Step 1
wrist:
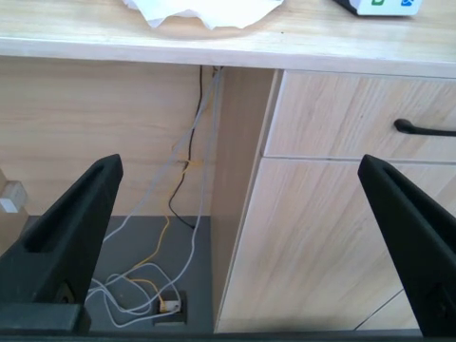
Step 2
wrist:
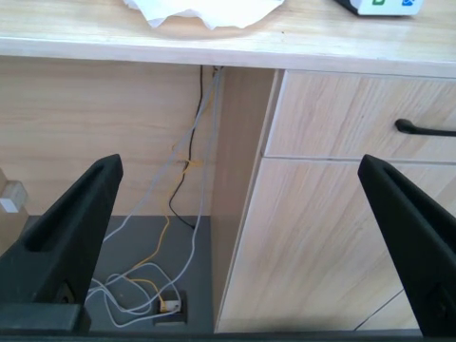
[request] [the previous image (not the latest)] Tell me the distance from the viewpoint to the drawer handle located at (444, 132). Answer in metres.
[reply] Roughly 0.419 m.
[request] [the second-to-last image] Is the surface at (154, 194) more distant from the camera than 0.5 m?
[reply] yes
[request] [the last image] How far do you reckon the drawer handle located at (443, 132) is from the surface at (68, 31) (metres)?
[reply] It comes to 0.469 m.
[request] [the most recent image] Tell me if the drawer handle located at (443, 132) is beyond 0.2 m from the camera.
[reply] yes
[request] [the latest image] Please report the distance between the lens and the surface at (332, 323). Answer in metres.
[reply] Estimated at 0.921 m.
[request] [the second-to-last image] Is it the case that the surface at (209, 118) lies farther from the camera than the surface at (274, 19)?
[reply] yes
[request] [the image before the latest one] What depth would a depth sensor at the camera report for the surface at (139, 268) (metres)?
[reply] The depth is 1.091 m.
